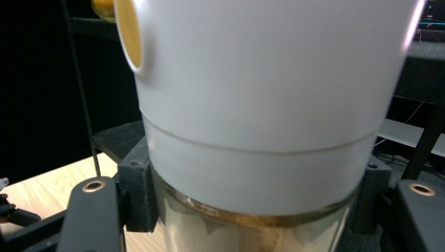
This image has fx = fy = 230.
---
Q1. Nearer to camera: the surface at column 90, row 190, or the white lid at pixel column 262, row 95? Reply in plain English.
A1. The white lid at pixel column 262, row 95 is closer to the camera.

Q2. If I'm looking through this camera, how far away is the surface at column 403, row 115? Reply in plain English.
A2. It's 166.8 cm away.

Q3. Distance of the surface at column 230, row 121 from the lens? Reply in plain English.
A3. Its depth is about 4.7 cm.

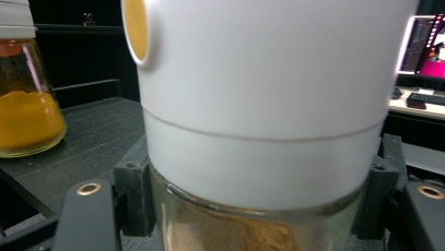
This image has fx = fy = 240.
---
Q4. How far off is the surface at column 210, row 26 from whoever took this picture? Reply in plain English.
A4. Around 4.2 cm.

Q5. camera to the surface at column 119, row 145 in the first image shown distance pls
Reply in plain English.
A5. 29.3 cm or so.

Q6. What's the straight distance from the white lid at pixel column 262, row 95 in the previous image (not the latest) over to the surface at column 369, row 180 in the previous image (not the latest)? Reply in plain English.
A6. They're about 5.4 cm apart.

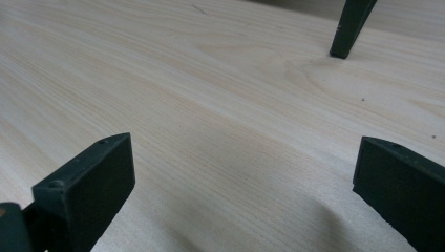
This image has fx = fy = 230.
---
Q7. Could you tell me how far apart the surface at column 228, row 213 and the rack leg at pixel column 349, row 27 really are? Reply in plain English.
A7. Approximately 16.7 cm.

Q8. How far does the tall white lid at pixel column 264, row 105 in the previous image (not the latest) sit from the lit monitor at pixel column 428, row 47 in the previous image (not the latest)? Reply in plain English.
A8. About 262.1 cm apart.

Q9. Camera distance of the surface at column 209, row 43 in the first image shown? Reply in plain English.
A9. Looks like 4.2 cm.

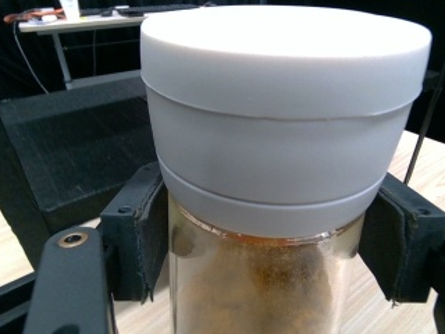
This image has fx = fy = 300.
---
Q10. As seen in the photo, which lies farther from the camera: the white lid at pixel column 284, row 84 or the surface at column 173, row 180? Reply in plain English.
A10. The more distant is the surface at column 173, row 180.

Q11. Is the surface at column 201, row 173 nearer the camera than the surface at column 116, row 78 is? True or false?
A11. true

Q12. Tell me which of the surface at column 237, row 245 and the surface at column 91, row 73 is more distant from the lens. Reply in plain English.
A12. The more distant is the surface at column 91, row 73.

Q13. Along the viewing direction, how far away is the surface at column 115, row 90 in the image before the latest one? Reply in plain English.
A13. About 19.2 cm.

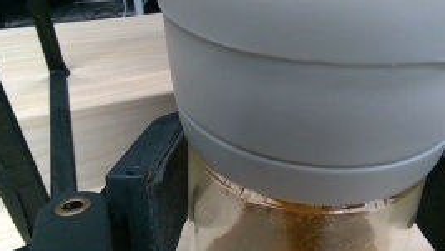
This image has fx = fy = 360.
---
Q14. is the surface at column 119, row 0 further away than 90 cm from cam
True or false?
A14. true

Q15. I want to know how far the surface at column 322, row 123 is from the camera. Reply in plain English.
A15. It's roughly 6.0 cm from the lens.

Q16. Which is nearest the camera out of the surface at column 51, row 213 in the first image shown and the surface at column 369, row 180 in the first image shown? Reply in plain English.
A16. That would be the surface at column 369, row 180 in the first image shown.

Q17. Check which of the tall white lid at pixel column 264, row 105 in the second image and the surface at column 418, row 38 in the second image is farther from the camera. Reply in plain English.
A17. The surface at column 418, row 38 in the second image is farther.

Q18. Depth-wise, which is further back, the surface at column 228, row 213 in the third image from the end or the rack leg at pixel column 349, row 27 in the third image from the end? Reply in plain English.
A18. The farther one is the rack leg at pixel column 349, row 27 in the third image from the end.

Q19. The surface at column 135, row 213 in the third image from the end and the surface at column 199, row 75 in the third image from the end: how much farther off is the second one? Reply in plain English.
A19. Around 7.5 cm, I think.

